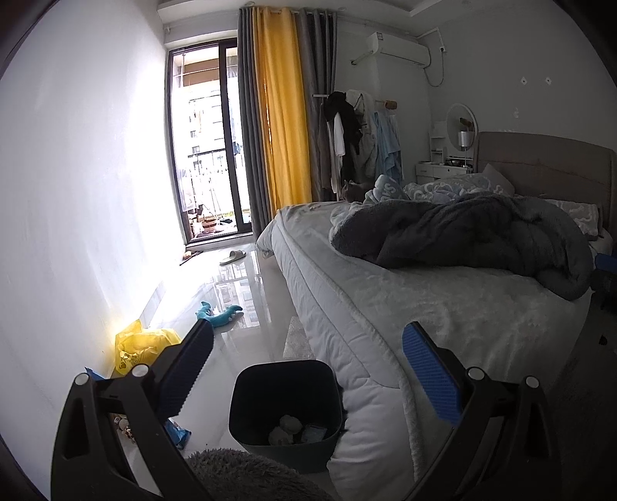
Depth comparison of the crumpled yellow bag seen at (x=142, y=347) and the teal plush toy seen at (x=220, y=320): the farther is the teal plush toy.
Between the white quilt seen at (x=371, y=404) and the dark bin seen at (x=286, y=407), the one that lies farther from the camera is the dark bin.
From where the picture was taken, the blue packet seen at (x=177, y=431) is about 51 cm away.
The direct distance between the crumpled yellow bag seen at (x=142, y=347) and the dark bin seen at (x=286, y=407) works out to 63 cm.
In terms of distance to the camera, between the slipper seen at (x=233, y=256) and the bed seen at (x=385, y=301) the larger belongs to the slipper.
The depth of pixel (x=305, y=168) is 208 cm.
